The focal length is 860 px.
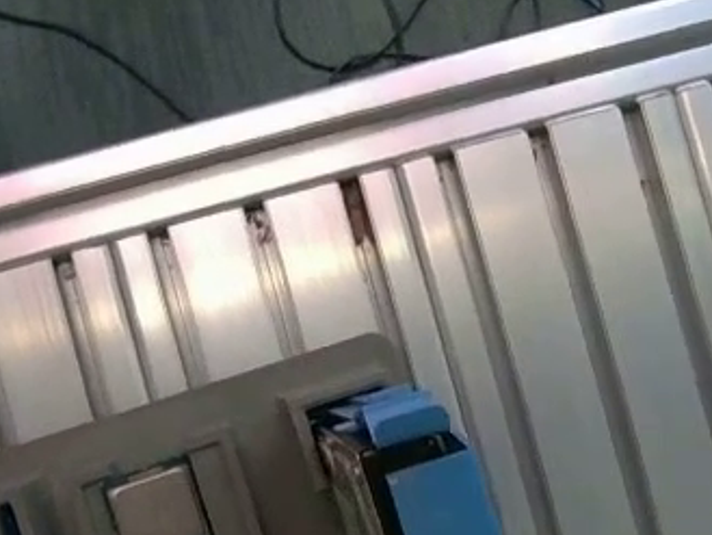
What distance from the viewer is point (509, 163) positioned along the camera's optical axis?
36.3 centimetres

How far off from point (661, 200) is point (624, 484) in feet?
0.389

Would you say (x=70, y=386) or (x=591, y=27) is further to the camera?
(x=591, y=27)

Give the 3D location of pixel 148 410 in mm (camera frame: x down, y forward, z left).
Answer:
(56, 327, 81)

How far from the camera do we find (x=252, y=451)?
12.87 inches

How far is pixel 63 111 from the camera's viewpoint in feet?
3.910

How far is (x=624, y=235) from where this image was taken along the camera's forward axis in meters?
0.364

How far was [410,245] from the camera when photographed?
0.355m

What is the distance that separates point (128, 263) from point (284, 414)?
0.287ft

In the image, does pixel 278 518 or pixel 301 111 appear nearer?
pixel 278 518

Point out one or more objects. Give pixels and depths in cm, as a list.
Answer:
- grey holder [232, 408]: 32.9 cm
- disk [440, 512]: 18.4 cm

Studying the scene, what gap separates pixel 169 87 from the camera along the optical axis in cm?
121.0

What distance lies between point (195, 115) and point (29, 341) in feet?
2.986

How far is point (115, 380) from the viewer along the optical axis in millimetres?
336

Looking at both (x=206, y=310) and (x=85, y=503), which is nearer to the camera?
(x=85, y=503)

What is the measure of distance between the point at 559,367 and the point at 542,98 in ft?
0.361

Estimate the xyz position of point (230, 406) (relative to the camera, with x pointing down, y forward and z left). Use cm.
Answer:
(5.4, 32.9, 4.9)

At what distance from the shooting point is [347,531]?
0.297 meters
